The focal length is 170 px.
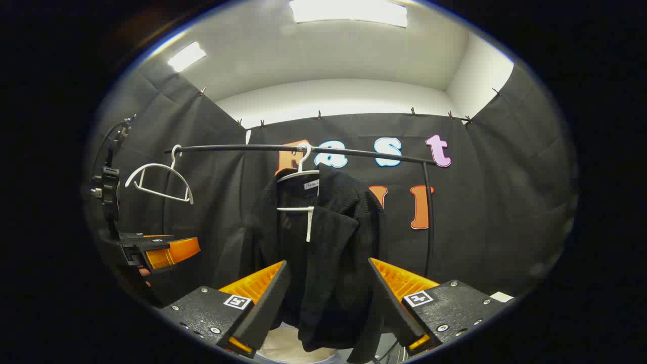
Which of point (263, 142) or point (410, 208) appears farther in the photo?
point (263, 142)

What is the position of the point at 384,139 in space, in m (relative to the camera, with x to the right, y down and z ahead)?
(0.448, -0.389, 1.106)

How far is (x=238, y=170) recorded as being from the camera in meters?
1.258

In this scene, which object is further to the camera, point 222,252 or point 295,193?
point 222,252

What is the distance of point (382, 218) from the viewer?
26.8 centimetres

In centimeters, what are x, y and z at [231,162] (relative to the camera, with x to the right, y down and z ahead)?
(-79.3, -22.5, 120.5)

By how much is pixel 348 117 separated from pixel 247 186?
109.3cm

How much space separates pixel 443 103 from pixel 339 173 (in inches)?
105.01

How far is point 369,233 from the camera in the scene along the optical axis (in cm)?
26.1

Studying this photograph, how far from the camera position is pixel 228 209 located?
1.102 m

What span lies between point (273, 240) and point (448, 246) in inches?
41.61

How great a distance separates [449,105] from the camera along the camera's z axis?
1.665 m

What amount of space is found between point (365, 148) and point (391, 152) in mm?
198

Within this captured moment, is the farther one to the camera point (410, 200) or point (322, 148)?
point (410, 200)

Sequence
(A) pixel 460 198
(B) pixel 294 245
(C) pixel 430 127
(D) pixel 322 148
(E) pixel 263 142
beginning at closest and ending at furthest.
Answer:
1. (B) pixel 294 245
2. (D) pixel 322 148
3. (A) pixel 460 198
4. (C) pixel 430 127
5. (E) pixel 263 142

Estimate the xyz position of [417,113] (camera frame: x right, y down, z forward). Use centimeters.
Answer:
(84.3, -74.4, 115.8)

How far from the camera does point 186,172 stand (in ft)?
2.592

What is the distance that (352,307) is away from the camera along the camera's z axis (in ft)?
0.703

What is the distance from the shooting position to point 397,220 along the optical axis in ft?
3.006

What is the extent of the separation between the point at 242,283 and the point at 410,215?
1019mm

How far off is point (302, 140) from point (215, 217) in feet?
3.210

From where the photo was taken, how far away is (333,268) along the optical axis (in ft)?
0.802

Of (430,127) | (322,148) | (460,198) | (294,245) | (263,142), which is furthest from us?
(263,142)
